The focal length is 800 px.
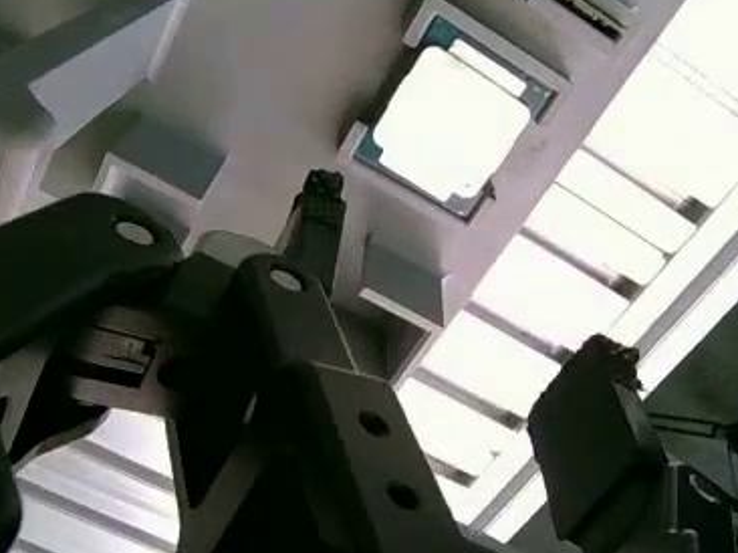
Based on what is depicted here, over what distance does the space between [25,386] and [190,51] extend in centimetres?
21.3

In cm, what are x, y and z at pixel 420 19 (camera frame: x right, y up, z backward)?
(1.7, 8.1, -26.3)

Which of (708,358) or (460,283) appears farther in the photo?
(708,358)

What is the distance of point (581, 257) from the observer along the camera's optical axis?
0.320 metres

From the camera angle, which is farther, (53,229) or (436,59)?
(436,59)

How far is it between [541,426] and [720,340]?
128.5cm

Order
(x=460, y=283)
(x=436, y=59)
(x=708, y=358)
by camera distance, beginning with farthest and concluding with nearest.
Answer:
1. (x=708, y=358)
2. (x=460, y=283)
3. (x=436, y=59)

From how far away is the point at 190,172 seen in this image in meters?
0.280

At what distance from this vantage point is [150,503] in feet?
1.279

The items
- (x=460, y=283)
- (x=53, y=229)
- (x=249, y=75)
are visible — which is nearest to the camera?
(x=53, y=229)

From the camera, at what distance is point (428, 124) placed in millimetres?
275

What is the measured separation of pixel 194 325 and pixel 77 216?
0.066 ft

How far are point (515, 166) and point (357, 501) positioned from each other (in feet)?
0.773

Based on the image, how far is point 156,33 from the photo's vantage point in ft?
0.875

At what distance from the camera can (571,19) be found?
0.250m

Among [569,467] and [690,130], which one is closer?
[569,467]

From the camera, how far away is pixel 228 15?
0.912 feet

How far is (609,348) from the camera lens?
0.146 m

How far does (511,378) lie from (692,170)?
11.3 cm

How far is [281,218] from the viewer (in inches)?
12.20

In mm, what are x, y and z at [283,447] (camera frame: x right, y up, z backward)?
(-9, -19, -88)

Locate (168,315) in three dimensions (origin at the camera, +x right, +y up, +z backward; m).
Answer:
(-0.026, -0.005, -0.104)
